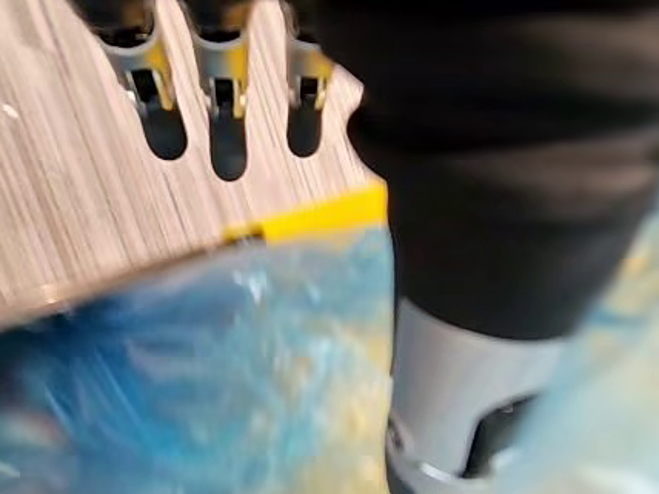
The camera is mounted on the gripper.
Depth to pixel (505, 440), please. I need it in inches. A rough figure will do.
Somewhere near 4 in.
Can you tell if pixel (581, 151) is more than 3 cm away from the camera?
yes
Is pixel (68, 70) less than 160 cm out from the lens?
yes
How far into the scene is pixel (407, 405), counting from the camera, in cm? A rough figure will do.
The camera is 9 cm from pixel (407, 405).
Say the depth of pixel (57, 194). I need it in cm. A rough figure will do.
61 cm.
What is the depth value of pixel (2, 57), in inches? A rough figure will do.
23 in.
